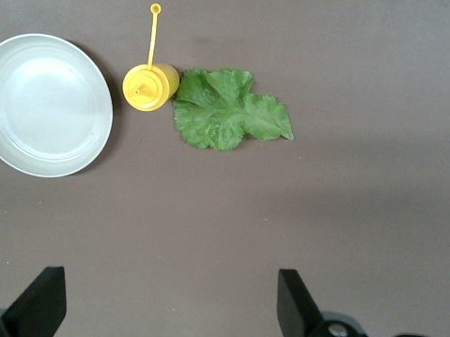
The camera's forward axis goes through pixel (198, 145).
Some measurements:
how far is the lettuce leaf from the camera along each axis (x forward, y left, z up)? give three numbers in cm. [49.8, -2.7, 4.8]
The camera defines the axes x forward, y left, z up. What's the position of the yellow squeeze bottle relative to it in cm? [35.4, 4.6, 6.0]
